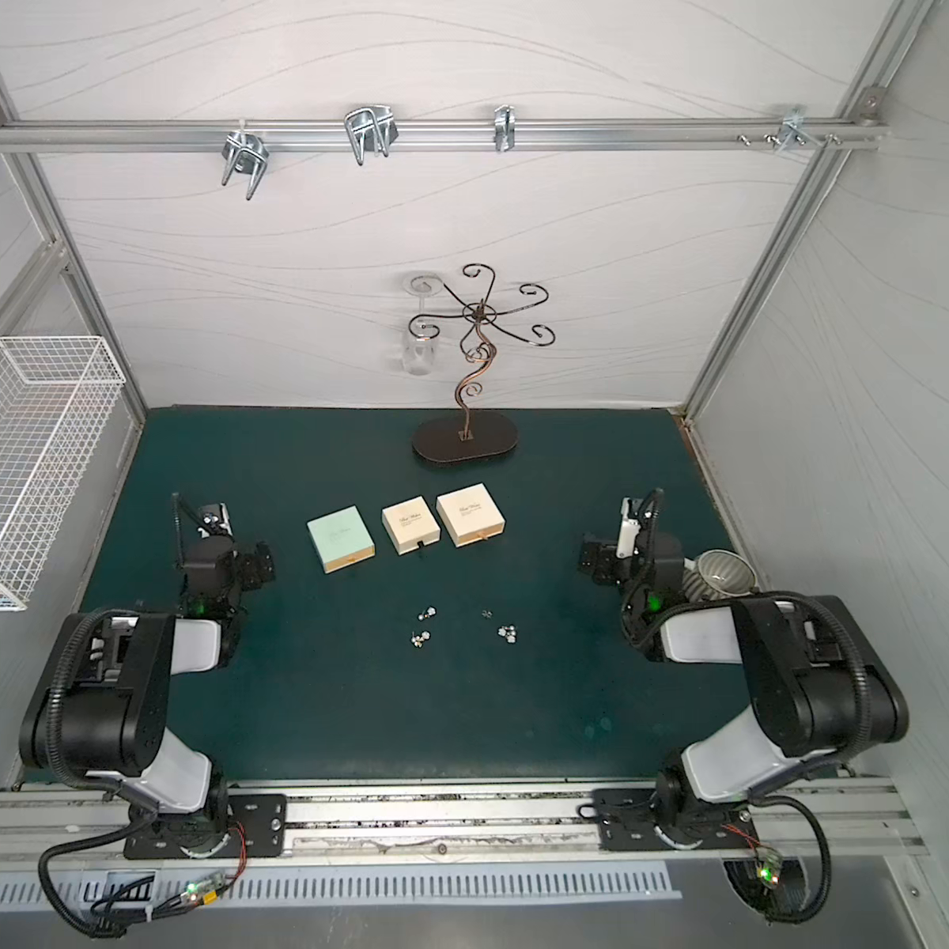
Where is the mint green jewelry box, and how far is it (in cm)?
(341, 538), 99.8 cm
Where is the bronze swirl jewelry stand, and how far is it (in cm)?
(482, 335), 98.8 cm
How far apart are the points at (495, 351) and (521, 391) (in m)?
0.265
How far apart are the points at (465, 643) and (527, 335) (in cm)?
49.5
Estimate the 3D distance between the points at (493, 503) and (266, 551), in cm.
41.3
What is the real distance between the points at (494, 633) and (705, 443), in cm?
69.6
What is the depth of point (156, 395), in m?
1.230
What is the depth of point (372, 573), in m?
1.002
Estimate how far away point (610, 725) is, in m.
0.837
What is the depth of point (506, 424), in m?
1.204
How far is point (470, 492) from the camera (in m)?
1.043
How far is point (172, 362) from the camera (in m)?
1.170
